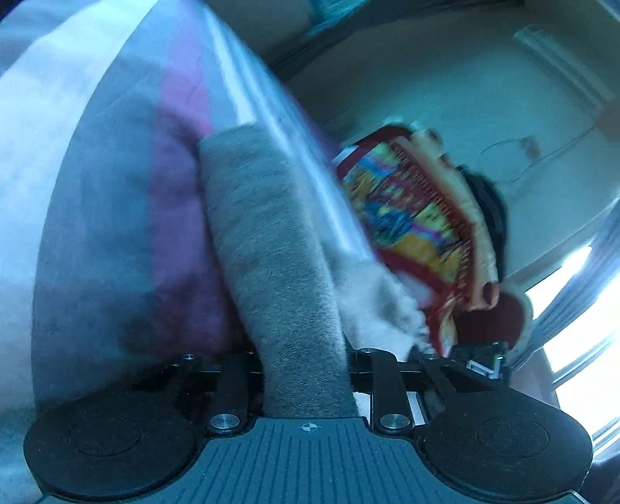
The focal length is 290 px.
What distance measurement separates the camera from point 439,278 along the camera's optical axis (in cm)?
75.0

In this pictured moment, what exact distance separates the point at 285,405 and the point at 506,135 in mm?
1719

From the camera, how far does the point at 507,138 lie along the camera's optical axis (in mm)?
1183

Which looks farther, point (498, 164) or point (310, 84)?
point (310, 84)

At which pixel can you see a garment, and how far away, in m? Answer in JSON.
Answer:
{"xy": [407, 217], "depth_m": 0.821}

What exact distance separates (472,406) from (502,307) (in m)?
1.328

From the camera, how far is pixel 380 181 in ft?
2.934

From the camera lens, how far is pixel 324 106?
5.943 feet

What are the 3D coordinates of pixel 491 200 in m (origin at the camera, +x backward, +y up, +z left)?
(-0.901, 0.246, -0.675)

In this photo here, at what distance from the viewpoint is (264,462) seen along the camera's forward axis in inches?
1.92

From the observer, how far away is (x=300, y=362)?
9.2 cm

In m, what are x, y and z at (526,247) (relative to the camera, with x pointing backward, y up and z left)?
(-1.109, 0.095, -1.042)

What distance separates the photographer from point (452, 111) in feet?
4.562

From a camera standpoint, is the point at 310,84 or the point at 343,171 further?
the point at 310,84

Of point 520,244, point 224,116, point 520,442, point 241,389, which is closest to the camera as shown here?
point 520,442

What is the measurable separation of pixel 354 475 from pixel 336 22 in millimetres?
2071

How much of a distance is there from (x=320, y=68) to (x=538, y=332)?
79.41 inches

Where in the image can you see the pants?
(271,248)

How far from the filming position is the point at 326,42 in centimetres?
146.6
